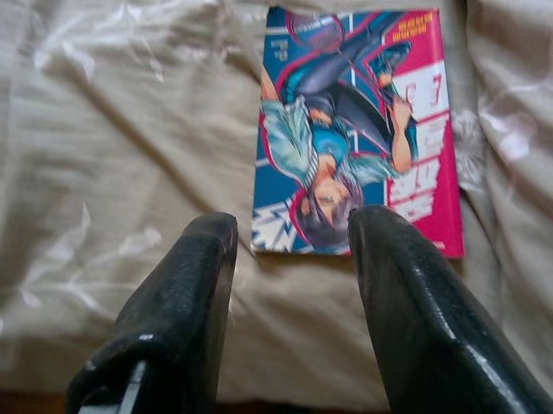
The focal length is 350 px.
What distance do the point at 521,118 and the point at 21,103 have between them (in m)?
0.393

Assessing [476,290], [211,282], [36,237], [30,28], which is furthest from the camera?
[30,28]

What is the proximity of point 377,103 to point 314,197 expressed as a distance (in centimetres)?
9.6

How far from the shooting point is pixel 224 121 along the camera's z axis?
0.296m

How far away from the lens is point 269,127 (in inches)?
11.11

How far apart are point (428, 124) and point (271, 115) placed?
12.5 cm

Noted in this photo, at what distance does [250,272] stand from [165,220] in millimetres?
80

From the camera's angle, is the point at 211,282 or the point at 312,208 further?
the point at 312,208

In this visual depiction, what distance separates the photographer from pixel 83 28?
328 mm

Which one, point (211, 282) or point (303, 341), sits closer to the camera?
point (211, 282)

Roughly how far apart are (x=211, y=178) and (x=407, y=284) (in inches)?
9.14

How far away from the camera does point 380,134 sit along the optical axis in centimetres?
27.4

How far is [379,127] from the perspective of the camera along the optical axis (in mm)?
276

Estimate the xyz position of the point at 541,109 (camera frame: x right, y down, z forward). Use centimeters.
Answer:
(16.3, -5.6, 20.6)

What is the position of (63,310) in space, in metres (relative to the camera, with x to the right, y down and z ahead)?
(-0.158, 0.082, 0.261)

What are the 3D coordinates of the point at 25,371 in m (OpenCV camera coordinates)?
(-0.191, 0.132, 0.270)

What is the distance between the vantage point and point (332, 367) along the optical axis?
0.256 metres

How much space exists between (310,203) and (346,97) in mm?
96

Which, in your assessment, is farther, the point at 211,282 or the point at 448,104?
the point at 448,104

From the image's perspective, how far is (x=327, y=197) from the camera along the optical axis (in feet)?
0.865

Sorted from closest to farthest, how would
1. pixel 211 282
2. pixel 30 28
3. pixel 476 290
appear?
pixel 211 282 → pixel 476 290 → pixel 30 28

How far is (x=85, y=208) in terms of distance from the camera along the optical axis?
279 mm

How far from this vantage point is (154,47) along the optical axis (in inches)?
12.41
